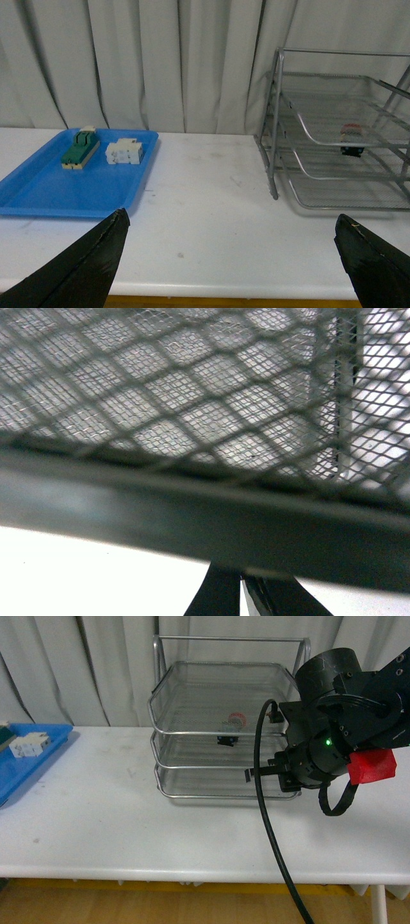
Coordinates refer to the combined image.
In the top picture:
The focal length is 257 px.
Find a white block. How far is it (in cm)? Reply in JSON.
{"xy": [123, 152], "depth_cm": 59.4}
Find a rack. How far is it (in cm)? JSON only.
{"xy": [276, 128], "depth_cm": 52.3}
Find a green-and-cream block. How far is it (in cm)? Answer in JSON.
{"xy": [80, 150], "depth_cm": 60.4}
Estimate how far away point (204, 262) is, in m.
0.380
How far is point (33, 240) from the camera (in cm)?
40.5
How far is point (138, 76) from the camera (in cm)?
64.1
